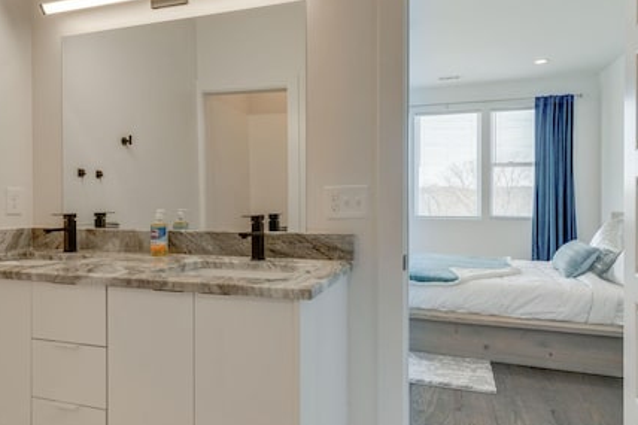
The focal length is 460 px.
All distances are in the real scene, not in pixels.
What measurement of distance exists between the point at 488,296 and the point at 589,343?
643 mm

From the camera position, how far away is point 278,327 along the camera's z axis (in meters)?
1.19

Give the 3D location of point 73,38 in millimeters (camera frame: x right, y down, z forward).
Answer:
(-1133, -805, 2030)

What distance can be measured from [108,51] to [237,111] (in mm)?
718

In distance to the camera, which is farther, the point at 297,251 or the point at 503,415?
the point at 503,415

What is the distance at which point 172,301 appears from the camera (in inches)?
50.5

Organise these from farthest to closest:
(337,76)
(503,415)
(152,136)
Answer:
(503,415) → (152,136) → (337,76)

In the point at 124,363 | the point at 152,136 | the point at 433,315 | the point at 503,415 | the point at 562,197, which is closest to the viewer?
the point at 124,363

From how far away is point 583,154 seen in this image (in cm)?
513

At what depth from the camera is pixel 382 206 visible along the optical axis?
1.62m

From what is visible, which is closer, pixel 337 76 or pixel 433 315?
pixel 337 76

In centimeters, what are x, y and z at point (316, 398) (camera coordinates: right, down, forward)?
(-1, 53, 132)

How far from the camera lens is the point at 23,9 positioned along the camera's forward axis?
6.65 feet

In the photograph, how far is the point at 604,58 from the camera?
14.7 ft

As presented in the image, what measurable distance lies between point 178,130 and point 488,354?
2.51 meters

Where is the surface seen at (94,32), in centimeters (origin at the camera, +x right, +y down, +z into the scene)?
(-102, -82, 200)

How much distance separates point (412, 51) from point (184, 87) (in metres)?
0.95

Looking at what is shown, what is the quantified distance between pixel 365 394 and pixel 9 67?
2.06m

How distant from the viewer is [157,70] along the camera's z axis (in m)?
1.96

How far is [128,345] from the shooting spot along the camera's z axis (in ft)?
4.35

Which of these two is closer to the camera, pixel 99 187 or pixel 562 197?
pixel 99 187

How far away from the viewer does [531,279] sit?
3.27m

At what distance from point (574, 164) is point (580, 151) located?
0.52 feet
